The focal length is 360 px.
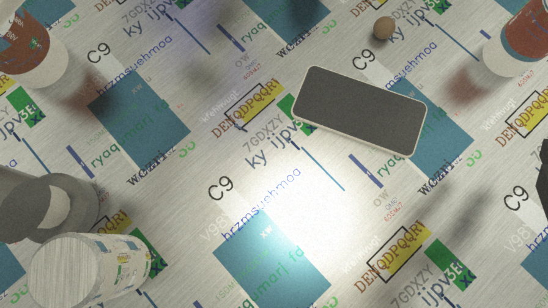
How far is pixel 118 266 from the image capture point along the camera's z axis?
0.333 m

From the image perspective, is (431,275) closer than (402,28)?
Yes

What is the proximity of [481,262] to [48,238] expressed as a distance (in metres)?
0.485

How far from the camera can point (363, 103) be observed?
1.484 feet

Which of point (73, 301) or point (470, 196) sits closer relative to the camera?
point (73, 301)

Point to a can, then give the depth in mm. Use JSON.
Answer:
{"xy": [86, 269], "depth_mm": 302}

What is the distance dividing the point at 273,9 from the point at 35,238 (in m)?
0.402

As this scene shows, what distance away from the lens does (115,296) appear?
0.357 metres

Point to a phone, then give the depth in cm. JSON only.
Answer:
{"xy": [359, 111], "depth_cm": 45.0}

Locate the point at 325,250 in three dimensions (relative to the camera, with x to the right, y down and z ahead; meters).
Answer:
(0.059, 0.112, 0.420)

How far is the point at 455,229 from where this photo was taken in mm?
423

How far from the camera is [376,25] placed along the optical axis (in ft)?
1.520

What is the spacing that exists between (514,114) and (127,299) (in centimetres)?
51.7

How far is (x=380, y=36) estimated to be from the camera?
0.467 metres

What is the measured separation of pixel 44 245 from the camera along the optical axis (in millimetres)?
307

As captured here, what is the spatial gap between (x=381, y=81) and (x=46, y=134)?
1.423 feet

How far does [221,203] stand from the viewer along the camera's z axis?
1.425ft

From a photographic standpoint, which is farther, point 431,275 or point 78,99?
point 78,99

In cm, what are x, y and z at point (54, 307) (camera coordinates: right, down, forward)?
(-17.9, 12.6, 29.5)

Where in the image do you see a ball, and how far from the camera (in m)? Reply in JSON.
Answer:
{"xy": [384, 27], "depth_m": 0.457}
